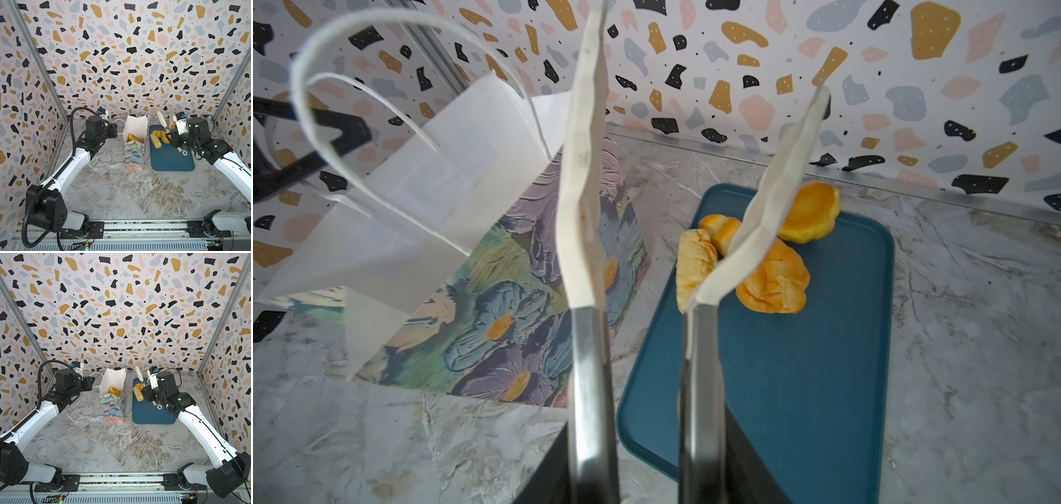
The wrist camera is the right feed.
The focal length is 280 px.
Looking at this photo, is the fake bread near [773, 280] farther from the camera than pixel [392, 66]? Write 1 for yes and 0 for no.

0

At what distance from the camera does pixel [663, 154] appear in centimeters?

Its depth is about 54 centimetres.

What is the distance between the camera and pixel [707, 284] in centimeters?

7 centimetres.

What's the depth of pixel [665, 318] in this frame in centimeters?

Estimated at 39 centimetres.

